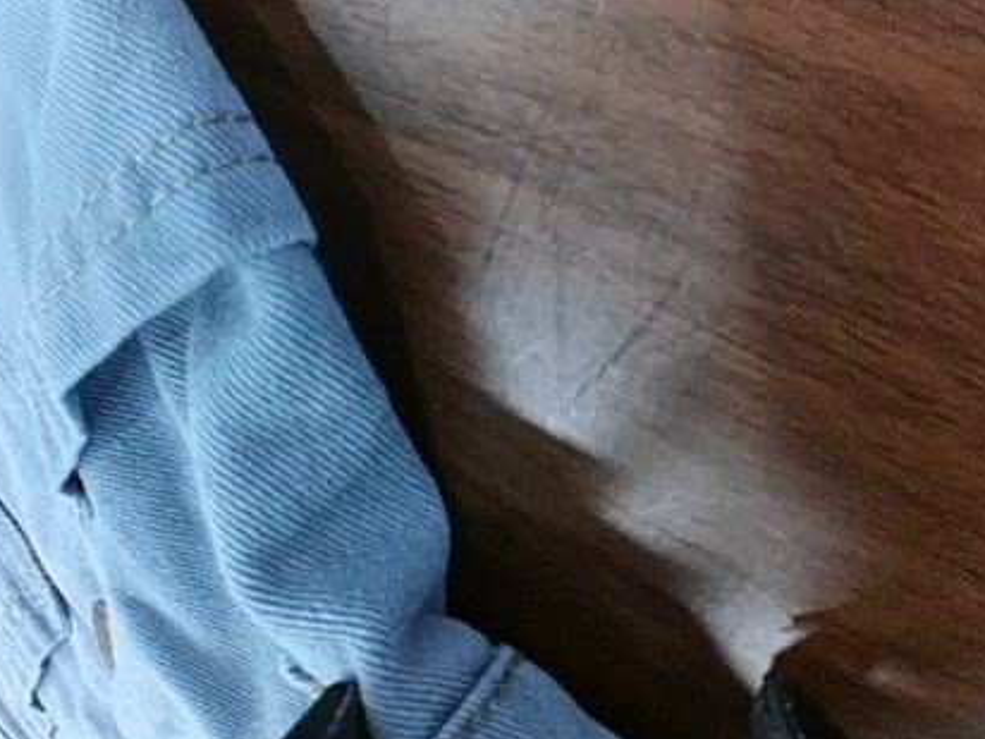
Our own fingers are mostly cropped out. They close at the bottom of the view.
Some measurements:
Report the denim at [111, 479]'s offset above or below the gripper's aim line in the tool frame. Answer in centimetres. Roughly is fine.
up: 2 centimetres
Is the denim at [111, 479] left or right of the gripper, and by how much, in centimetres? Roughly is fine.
left: 6 centimetres
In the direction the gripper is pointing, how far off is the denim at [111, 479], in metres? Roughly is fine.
0.02 metres
